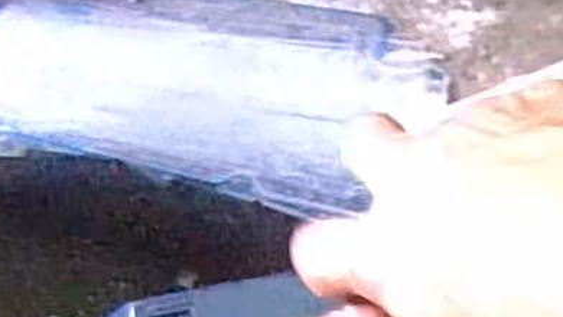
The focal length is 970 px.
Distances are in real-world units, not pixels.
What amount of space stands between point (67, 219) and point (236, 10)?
252 mm

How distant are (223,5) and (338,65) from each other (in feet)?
0.438

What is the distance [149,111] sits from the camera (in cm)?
88.4

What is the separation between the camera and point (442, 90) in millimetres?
871

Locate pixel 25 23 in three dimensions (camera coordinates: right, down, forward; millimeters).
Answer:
(-243, -129, 952)

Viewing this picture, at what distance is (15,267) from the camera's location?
2.802ft

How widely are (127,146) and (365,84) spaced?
0.219m

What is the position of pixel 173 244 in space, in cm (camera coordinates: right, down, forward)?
(-9.2, 7.4, 84.3)

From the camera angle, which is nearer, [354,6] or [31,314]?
[31,314]

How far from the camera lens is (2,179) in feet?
2.863

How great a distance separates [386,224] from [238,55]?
654mm

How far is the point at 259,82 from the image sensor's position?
896 mm

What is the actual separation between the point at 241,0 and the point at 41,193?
261 millimetres

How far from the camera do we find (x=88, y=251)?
0.854 meters

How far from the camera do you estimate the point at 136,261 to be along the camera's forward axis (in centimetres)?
84.4

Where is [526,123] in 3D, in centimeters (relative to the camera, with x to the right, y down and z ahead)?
(6.4, -0.9, 24.9)

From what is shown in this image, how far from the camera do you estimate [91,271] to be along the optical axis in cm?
84.8

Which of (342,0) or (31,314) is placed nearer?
(31,314)

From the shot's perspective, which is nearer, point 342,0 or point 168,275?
point 168,275

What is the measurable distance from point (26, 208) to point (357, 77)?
31.3cm

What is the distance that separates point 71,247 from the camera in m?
0.857
